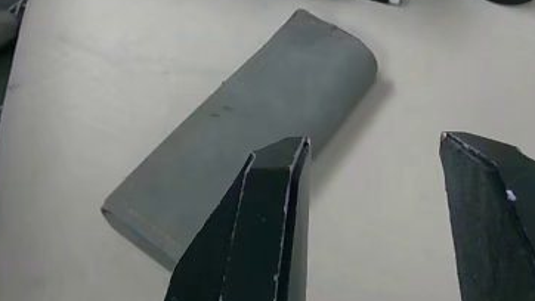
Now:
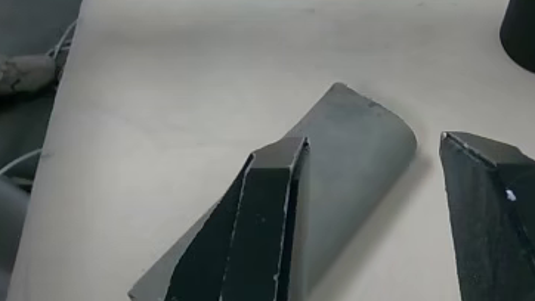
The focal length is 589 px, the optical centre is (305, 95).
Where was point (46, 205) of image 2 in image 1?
[15, 133]
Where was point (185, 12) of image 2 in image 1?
out of view
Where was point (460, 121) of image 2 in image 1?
[422, 49]
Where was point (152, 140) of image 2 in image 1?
[120, 70]
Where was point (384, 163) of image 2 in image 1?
[347, 83]
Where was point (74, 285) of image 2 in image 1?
[48, 206]
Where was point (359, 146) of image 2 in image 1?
[323, 68]
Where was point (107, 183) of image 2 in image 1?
[76, 111]
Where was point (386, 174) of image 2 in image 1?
[349, 94]
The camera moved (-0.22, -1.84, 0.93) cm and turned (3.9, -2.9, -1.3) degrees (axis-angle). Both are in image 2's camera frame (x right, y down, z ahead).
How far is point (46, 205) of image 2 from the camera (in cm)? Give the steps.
In image 1: (15, 133)
Lens distortion: small
With the camera's turn undone = (15, 133) rotated by (-3.9, 2.9, 1.3) degrees = (48, 166)
Parallax in y = 166 − 205 = -39 px
Pixels from centre = 166 − 95 = 71 px
Depth = (focal length × move down − pixels from centre × move ahead) / parallax = (589 × (-1.84) − 71 × 0.93) / (-39) = (-1083.76 − 66.03) / (-39) = -1149.79 / (-39) = 29.5 cm
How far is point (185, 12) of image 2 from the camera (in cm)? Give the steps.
In image 1: out of view, so can't triangulate
Depth by eye ≈ 38.5 cm
